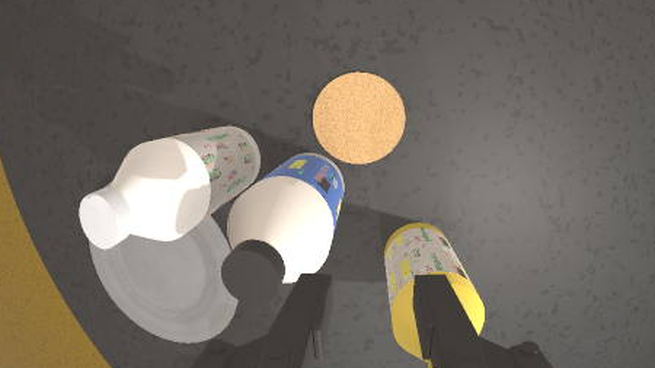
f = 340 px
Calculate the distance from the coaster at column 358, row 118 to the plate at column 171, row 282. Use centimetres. ~29.4 cm.
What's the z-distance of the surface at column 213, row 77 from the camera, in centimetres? ~31.9 cm.
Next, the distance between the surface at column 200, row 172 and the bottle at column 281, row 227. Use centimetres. ~7.3 cm.
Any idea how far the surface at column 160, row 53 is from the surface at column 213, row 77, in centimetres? ~7.4 cm.
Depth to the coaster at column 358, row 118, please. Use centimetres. ~30.8 cm.
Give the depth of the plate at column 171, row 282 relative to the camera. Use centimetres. ~37.6 cm.
